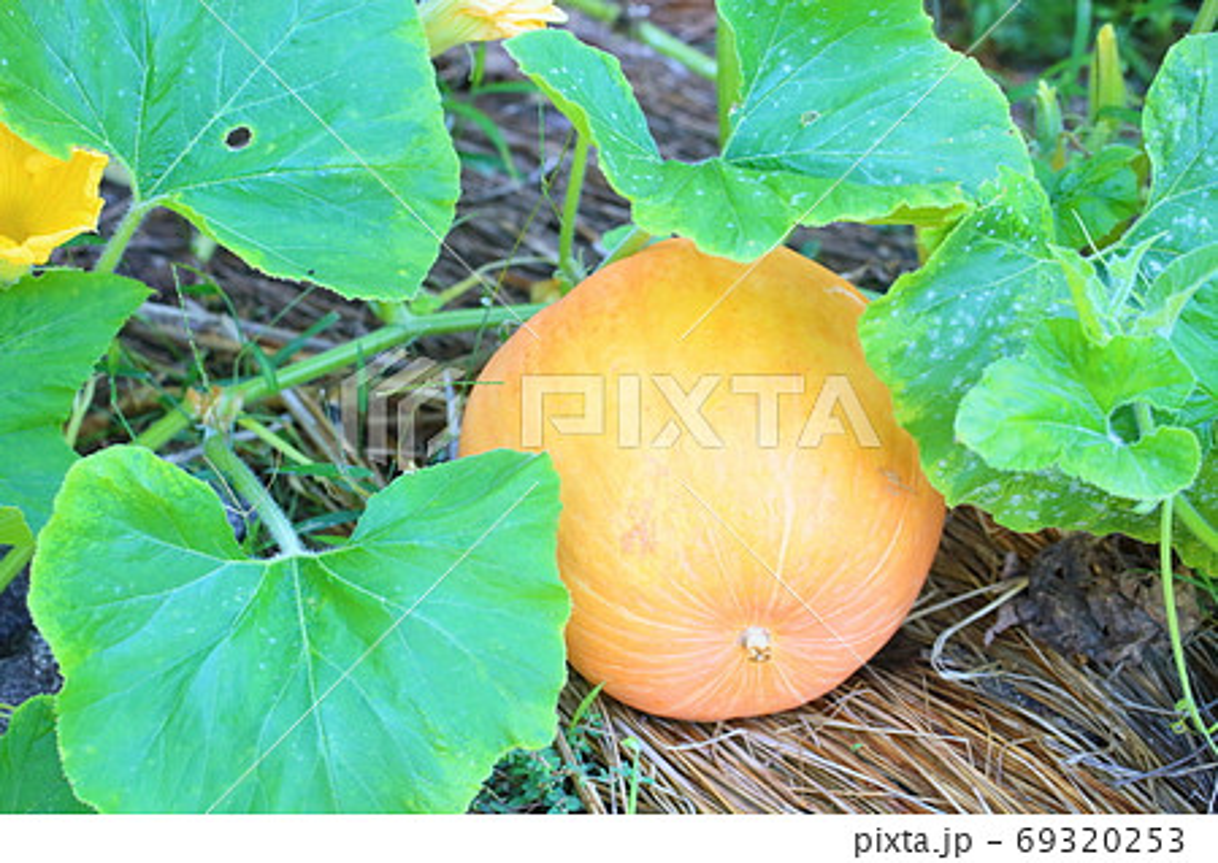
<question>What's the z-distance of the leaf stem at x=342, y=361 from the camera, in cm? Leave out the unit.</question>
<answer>122.6</answer>
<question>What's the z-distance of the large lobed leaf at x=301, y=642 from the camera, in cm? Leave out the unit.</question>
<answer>98.0</answer>
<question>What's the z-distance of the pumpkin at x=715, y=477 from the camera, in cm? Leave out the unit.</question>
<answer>104.5</answer>
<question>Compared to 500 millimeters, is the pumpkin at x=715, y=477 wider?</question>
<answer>no</answer>
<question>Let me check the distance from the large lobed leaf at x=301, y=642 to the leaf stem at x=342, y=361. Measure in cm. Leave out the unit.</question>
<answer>28.4</answer>
